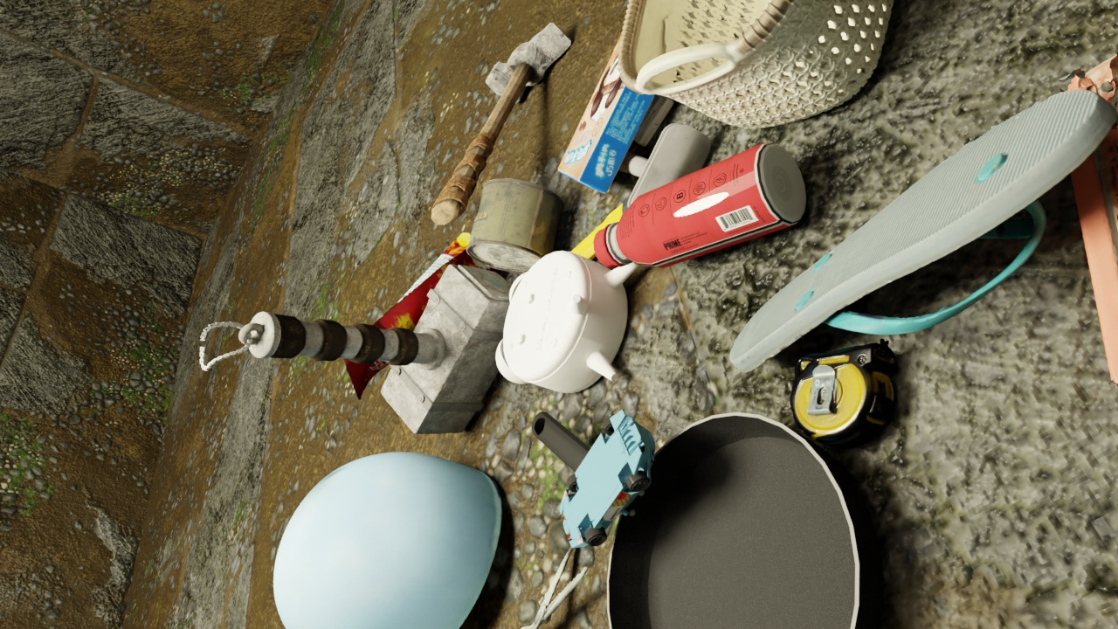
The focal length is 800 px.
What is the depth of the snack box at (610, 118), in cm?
76.7
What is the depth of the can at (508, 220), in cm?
84.6
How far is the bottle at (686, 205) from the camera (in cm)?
62.3
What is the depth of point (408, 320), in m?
0.868
